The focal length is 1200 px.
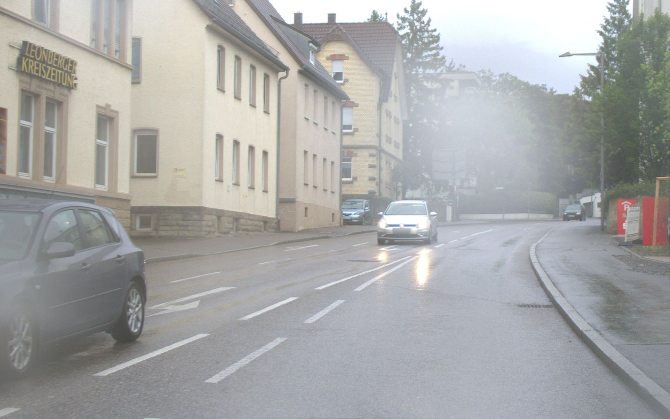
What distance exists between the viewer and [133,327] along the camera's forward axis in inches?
463

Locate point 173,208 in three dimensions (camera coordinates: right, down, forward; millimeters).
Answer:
(-5238, 111, 39265)

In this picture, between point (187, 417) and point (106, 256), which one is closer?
point (187, 417)

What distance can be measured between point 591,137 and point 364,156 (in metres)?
17.1

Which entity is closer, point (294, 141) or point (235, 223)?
point (235, 223)

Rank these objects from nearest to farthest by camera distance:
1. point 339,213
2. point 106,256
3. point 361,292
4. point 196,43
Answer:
point 106,256 → point 361,292 → point 196,43 → point 339,213

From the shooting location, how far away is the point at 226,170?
40.8 metres

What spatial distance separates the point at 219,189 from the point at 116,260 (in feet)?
92.5

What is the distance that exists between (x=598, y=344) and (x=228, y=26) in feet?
95.7

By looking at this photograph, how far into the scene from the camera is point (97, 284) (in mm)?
10984

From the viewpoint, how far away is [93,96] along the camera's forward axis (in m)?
29.5

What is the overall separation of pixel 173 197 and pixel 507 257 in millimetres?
13628

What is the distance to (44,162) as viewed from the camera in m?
27.2

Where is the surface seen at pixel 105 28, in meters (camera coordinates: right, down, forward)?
(-5.76, -4.46, 30.31)

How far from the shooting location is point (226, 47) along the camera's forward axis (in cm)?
4043

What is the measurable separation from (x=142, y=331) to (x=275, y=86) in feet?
118

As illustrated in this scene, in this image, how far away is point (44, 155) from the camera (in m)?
27.2

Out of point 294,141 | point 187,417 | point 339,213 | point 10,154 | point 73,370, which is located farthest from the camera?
point 339,213

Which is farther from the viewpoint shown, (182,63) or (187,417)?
(182,63)

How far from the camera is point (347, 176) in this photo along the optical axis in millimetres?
60986

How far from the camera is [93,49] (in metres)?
29.3

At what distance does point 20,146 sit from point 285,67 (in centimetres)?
2322

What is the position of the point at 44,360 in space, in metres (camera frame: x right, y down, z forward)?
(-2.39, 1.28, 9.92)
